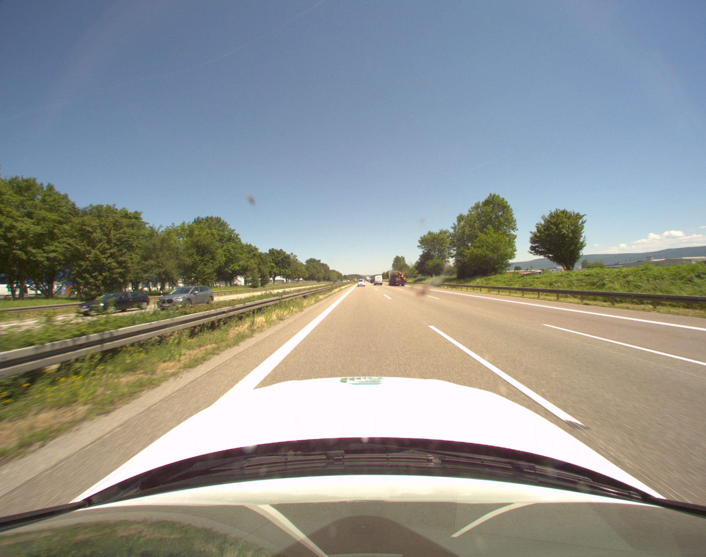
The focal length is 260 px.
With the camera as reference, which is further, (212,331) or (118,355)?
(212,331)

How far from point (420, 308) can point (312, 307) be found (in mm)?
6173

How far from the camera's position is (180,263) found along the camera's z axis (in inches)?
1648

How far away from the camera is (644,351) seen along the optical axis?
17.7 feet

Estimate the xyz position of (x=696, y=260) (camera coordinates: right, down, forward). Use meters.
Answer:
(18.40, -0.85, 14.36)

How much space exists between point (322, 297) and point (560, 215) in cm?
2678

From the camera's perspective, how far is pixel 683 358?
4906mm

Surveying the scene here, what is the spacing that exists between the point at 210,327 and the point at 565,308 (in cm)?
1577

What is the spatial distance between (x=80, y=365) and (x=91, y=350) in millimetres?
214

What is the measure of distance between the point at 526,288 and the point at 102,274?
128 ft

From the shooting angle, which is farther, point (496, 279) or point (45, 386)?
point (496, 279)

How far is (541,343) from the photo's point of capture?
612cm

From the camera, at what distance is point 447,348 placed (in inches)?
224

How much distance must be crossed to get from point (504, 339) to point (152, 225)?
4257 cm

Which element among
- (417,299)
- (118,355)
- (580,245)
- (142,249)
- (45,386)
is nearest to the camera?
(45,386)

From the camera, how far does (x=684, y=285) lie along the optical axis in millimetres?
13603

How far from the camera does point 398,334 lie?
7206mm

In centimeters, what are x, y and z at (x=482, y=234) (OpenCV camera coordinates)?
(2066, -698, 4388)

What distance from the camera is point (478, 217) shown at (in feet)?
163

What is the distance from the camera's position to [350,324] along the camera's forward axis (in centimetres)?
891

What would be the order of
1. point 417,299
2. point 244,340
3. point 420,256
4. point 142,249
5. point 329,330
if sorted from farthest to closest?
point 420,256 > point 142,249 > point 417,299 > point 329,330 > point 244,340

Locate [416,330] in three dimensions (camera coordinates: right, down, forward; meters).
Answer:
(1.74, 1.56, 7.87)

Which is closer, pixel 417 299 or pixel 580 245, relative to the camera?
pixel 417 299
